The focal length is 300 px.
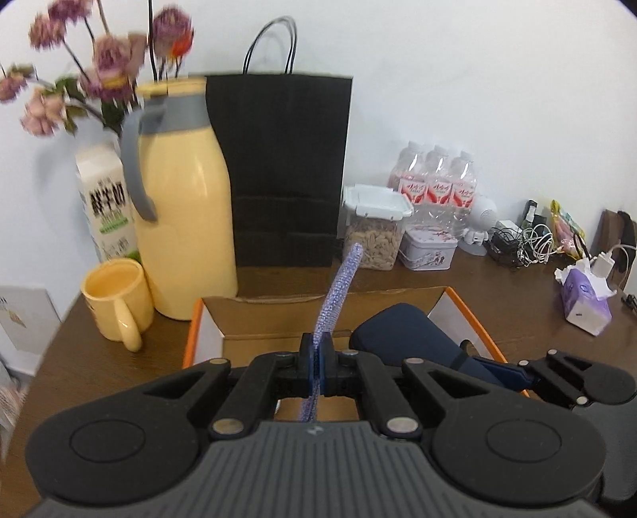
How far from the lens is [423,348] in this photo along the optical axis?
0.564 ft

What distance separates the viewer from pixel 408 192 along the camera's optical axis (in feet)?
1.833

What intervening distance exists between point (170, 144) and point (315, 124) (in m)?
0.222

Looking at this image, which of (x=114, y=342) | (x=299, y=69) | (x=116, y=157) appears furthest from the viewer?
(x=299, y=69)

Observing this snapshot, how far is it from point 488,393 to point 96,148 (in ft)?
1.728

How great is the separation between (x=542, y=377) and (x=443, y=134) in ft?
1.790

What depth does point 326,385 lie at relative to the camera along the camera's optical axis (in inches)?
3.76

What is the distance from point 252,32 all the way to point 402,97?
0.311 m

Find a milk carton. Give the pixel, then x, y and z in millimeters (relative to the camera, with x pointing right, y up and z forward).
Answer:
[106,199], at (-321, 101, 363)

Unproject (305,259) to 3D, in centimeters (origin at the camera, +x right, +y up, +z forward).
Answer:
(-1.8, 1.2, 53.1)

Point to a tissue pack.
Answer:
[583, 299]

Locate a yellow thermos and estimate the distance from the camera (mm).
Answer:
(183,199), 309 mm

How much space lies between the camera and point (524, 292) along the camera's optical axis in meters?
0.520

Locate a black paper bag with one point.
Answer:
(287, 167)

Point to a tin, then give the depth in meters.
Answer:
[428,249], 0.534 meters

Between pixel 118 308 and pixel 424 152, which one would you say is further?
pixel 424 152

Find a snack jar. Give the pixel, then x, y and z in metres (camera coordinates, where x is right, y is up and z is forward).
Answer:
[376,227], at (0.103, 0.066, 0.498)

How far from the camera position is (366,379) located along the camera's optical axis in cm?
8.2

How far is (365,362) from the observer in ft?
0.315

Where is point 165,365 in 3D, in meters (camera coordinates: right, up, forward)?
(-0.187, -0.123, 0.321)

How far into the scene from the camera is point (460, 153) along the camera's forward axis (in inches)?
22.40

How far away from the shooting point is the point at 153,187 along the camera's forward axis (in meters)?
0.288

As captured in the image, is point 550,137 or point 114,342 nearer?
point 114,342
